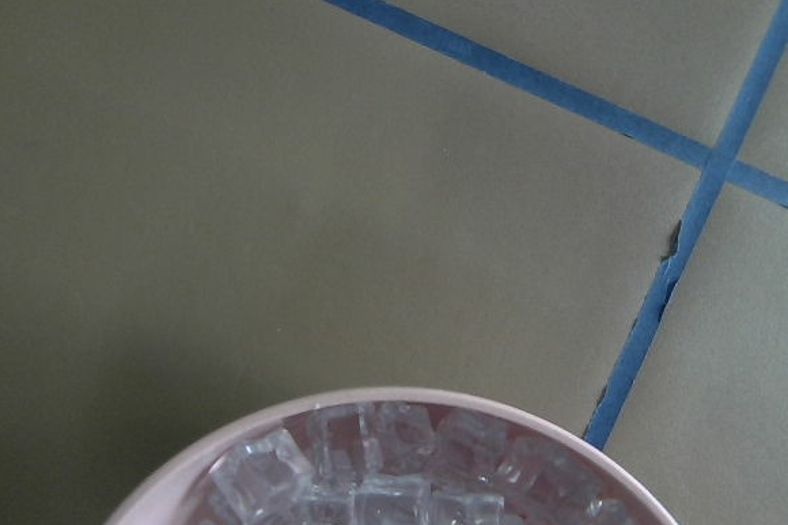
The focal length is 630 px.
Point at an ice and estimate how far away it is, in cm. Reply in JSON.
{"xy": [264, 473], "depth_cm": 21.4}
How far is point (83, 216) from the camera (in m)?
0.269
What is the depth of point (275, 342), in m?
0.271
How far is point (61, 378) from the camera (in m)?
0.271
